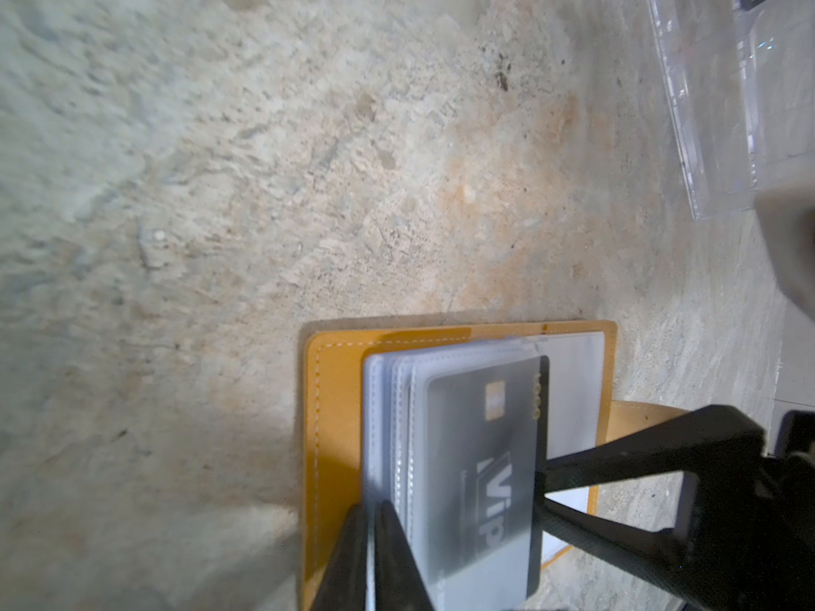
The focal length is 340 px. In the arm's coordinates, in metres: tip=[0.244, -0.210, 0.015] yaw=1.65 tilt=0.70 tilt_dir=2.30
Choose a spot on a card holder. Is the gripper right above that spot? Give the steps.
Card holder: at (336, 424)
Spot straight below the gripper: (366, 507)
Gap right in the picture ≈ -0.011 m
Gap up in the picture ≈ 0.026 m
Picture right, in the arm's axes = (cos(yaw), sin(yaw)) = (cos(1.65), sin(1.65)) = (-0.079, 0.997)
Picture up, in the arm's axes = (-sin(yaw), cos(yaw)) = (-0.997, -0.079)
Move = gap right × picture right + gap up × picture up = -0.011 × (-0.079, 0.997) + 0.026 × (-0.997, -0.079) = (-0.025, -0.013) m
Target = tip + move = (0.244, -0.210) + (-0.025, -0.013) = (0.219, -0.223) m
Length of the move = √((-0.025)² + (-0.013)²) = 0.028 m
Lined up (within 0.02 m)? 0.028 ≥ 0.02, so no
